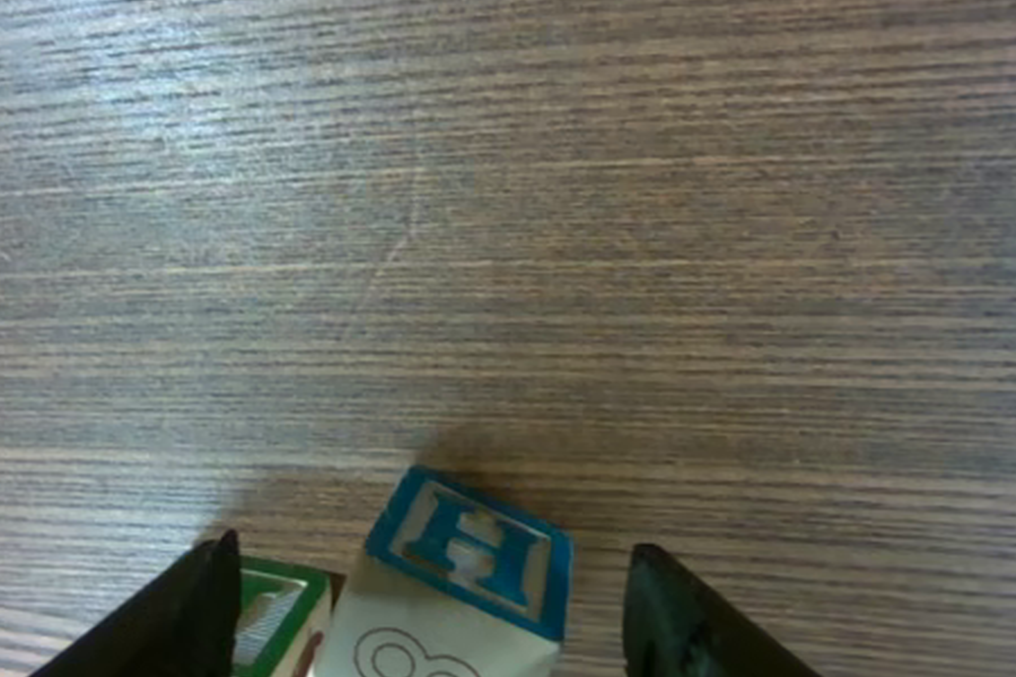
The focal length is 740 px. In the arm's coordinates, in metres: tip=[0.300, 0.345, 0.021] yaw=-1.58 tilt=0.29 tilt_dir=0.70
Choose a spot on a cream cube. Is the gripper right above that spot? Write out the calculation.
Cream cube: at (445, 635)
Where the gripper would land: (441, 545)
Offset right in the image ≈ 0.002 m
Offset up in the image ≈ -0.009 m
Image right, in the arm's axes = (cos(yaw), sin(yaw)) = (cos(-1.58), sin(-1.58)) = (-0.009, -1.000)
Image up, in the arm's axes = (-sin(yaw), cos(yaw)) = (1.000, -0.009)
Move = offset right · image right + offset up · image up = 0.002 · (-0.009, -1.000) + (-0.009) · (1.000, -0.009) = (-0.009, -0.002) m
Goal = tip + move = (0.300, 0.345) + (-0.009, -0.002) = (0.291, 0.343) m
Distance to move = √((-0.009)² + (-0.002)²) = 0.009 m
Lined up (within 0.02 m)? 0.009 < 0.02, so yes
